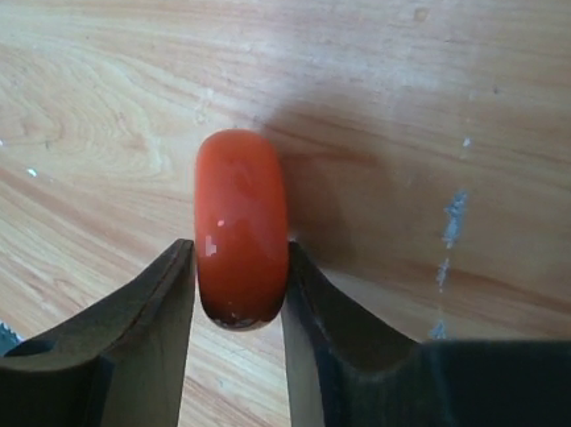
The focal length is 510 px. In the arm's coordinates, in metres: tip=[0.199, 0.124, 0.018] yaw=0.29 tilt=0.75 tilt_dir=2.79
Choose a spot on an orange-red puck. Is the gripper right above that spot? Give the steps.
Orange-red puck: pixel (239, 194)
Where the gripper would land: (261, 238)
Offset right in the picture ≈ 0.013 m (as if seen from straight overhead; perspective puts the point's pixel left of the landing spot)
Offset up in the picture ≈ 0.030 m
Picture right, in the arm's axes = (cos(yaw), sin(yaw)) = (cos(0.29), sin(0.29)) = (0.958, 0.286)
Picture up, in the arm's axes = (-sin(yaw), cos(yaw)) = (-0.286, 0.958)
Move = offset right · picture right + offset up · picture up = 0.013 · (0.958, 0.286) + 0.030 · (-0.286, 0.958) = (0.004, 0.032) m
Goal = tip + move = (0.199, 0.124) + (0.004, 0.032) = (0.203, 0.156) m
Distance to move = √(0.004² + 0.032²) = 0.032 m
Lined up (within 0.02 m)? 0.032 ≥ 0.02, so no
